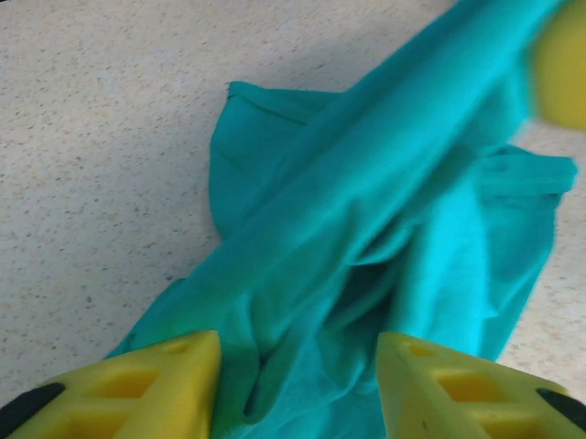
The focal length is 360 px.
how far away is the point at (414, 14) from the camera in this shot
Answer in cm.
I'd say 45.4 centimeters.

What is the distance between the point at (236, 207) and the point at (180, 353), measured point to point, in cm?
Around 23.6 centimeters.

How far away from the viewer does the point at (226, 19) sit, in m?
The camera is 0.433 meters from the point at (226, 19).

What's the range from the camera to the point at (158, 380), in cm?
6.7 centimeters, roughly.

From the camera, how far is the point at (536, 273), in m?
I'd say 0.301 meters.

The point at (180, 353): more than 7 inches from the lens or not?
no

